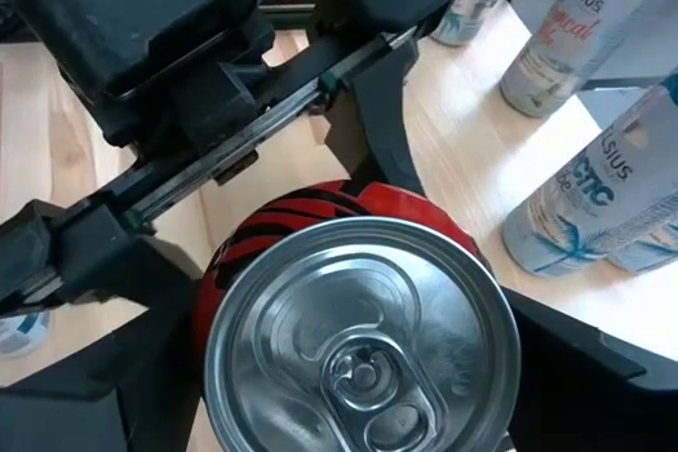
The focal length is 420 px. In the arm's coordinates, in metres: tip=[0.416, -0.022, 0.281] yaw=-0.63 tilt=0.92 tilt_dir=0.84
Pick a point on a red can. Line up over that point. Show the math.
Red can: at (337, 199)
Going straight down, the gripper lands at: (352, 301)
Offset right in the picture ≈ -0.010 m
Offset up in the picture ≈ 0.009 m
Picture right, in the arm's axes = (cos(yaw), sin(yaw)) = (cos(-0.63), sin(-0.63)) = (0.808, -0.589)
Picture up, in the arm's axes = (-sin(yaw), cos(yaw)) = (0.589, 0.808)
Move = offset right × picture right + offset up × picture up = -0.010 × (0.808, -0.589) + 0.009 × (0.589, 0.808) = (-0.003, 0.013) m
New position = tip + move = (0.416, -0.022) + (-0.003, 0.013) = (0.413, -0.009) m
Length of the move = √((-0.003)² + 0.013²) = 0.013 m
Lined up before the move (within 0.02 m)? 0.013 < 0.02, so yes
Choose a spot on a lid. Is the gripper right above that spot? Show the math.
Lid: at (363, 359)
Going straight down, the gripper lands at: (352, 301)
Offset right in the picture ≈ -0.005 m, ignoring height (the point only appears right of the landing spot because of the viewpoint)
Offset up in the picture ≈ -0.022 m
Picture right, in the arm's axes = (cos(yaw), sin(yaw)) = (cos(-0.63), sin(-0.63)) = (0.808, -0.589)
Picture up, in the arm's axes = (-sin(yaw), cos(yaw)) = (0.589, 0.808)
Move = offset right × picture right + offset up × picture up = -0.005 × (0.808, -0.589) + (-0.022) × (0.589, 0.808) = (-0.017, -0.015) m
New position = tip + move = (0.416, -0.022) + (-0.017, -0.015) = (0.399, -0.037) m
Length of the move = √((-0.017)² + (-0.015)²) = 0.023 m
Lined up (within 0.02 m)? 0.023 ≥ 0.02, so no
